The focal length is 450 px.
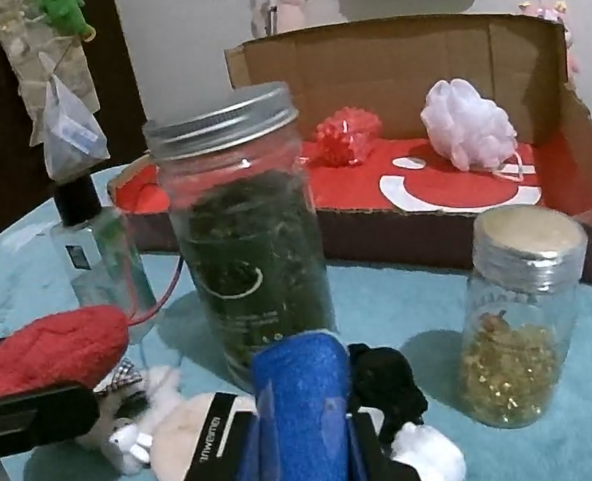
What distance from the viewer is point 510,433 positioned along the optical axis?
151 millimetres

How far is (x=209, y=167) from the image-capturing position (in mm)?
148

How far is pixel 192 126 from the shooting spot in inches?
5.58

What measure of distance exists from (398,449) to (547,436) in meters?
0.066

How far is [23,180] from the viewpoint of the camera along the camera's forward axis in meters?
1.194

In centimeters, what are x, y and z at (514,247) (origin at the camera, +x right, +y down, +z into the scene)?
(6.8, 0.0, 12.8)

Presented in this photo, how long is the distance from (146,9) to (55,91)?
50.5 cm

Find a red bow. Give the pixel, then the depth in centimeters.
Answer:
(347, 139), 40.9 centimeters

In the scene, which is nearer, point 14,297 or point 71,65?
point 14,297

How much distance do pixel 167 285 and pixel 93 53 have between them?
4.759 feet

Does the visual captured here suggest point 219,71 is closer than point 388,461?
No

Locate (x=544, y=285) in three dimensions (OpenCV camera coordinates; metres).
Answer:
(0.078, 0.012, 0.125)

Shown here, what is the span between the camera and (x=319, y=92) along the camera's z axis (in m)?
0.501

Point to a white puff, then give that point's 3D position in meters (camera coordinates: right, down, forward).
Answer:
(468,135), at (0.147, -0.095, 0.363)

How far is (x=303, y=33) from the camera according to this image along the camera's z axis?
472mm

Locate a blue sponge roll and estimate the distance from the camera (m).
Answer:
(303,449), 0.100 m

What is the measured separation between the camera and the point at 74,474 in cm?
16.9

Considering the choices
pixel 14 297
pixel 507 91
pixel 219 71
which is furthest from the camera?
pixel 219 71

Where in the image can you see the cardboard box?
(585, 186)

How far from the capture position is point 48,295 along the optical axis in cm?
33.4

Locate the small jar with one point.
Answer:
(522, 318)
